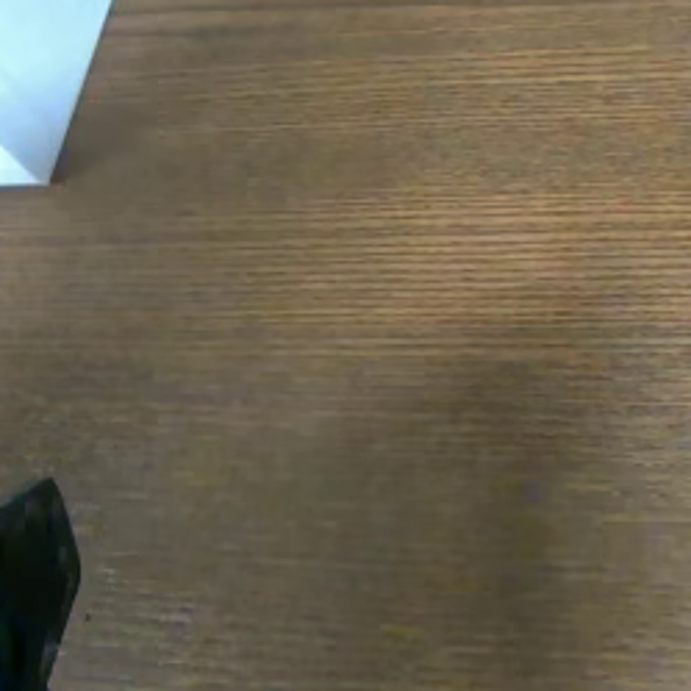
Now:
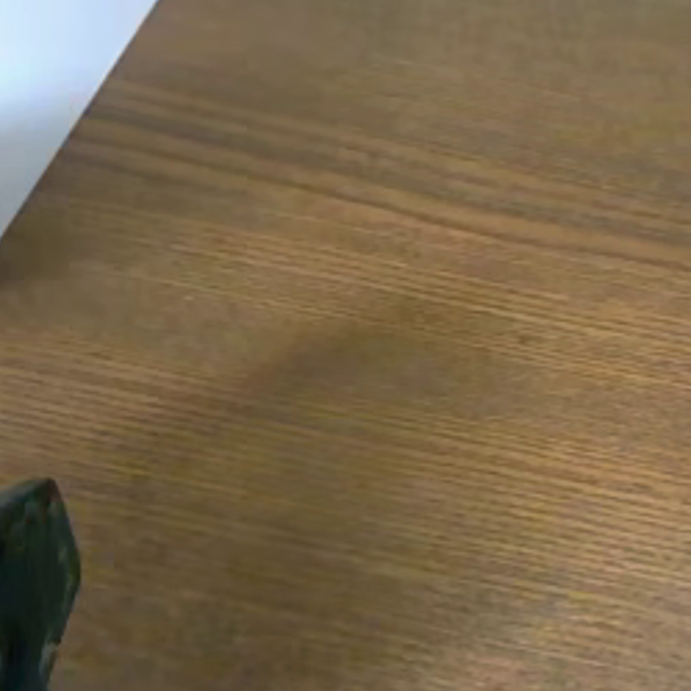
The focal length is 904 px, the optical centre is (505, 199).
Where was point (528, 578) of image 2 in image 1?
[659, 334]
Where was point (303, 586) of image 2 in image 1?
[430, 386]
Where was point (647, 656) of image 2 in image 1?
out of view
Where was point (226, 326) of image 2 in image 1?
[300, 157]
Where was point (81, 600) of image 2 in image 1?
[221, 438]
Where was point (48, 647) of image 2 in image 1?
on the gripper
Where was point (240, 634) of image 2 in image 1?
[377, 441]
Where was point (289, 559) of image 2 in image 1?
[410, 363]
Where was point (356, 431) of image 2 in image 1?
[451, 229]
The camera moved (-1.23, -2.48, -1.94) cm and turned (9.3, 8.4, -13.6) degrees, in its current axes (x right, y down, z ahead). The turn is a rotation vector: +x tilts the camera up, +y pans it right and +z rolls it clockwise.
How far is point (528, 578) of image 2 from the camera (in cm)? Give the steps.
Same point in image 1: (659, 334)
Lens distortion: small
Corrected for the turn = (659, 334) rotated by (-9.3, -8.4, 13.6) degrees = (475, 504)
Parallax in y = 504 - 578 = -74 px
Pixels from centre = 504 - 199 = 305 px
Depth = (focal length * move down - pixels from centre * move ahead) / parallax = (904 * (-2.48) - 305 * (-1.94)) / (-74) = (-2241.92 - (-591.7)) / (-74) = -1650.22 / (-74) = 22.3 cm
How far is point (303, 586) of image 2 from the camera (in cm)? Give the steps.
Same point in image 1: (430, 386)
Lens distortion: small
Corrected for the turn = (430, 386) rotated by (-9.3, -8.4, 13.6) degrees = (224, 511)
Parallax in x = 224 - 303 = -79 px
Pixels from centre = 224 - 505 = -281 px
Depth = (focal length * move right - pixels from centre * move ahead) / parallax = (904 * (-1.23) - (-281) * (-1.94)) / (-79) = (-1111.92 - 545.14) / (-79) = -1657.06 / (-79) = 21.0 cm
